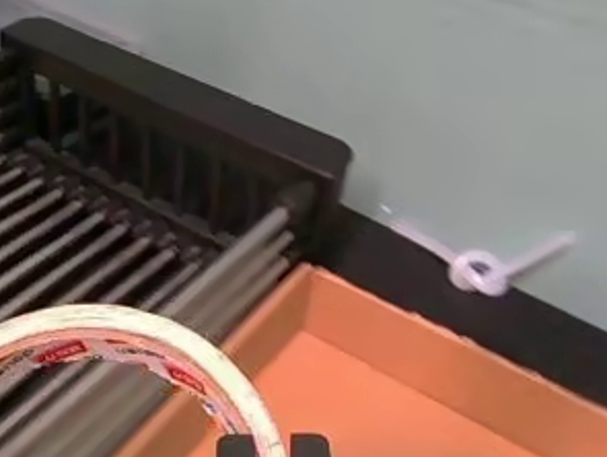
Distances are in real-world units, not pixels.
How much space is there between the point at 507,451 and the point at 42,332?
0.794 ft

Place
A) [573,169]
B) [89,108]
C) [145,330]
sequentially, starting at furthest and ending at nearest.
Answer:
[89,108] → [573,169] → [145,330]

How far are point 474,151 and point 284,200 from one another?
4.95 inches

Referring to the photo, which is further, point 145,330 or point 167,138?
point 167,138

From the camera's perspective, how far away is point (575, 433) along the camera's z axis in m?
0.348

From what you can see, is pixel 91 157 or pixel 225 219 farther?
pixel 91 157

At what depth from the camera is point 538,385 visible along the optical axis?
0.347 meters

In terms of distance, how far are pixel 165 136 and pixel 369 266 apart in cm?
13.3

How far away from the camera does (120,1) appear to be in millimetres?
528

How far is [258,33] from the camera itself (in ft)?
1.561

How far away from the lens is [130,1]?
1.716ft

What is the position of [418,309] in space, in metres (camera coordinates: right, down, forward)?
(0.059, 0.042, 0.429)

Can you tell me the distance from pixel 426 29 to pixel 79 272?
0.705 feet

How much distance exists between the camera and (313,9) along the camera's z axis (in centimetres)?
44.5

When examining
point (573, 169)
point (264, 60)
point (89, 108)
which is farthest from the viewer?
point (264, 60)

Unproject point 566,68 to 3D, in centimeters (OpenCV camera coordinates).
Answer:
(12.1, -7.4, 38.2)

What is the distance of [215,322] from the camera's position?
327mm

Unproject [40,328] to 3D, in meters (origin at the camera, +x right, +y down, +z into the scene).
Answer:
(-0.062, 0.023, 0.186)

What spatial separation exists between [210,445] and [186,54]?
272mm

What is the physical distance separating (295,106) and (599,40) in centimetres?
18.0

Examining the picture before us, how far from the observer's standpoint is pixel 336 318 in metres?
0.389

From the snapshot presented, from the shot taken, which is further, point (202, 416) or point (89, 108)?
point (89, 108)

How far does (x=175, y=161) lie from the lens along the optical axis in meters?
0.422
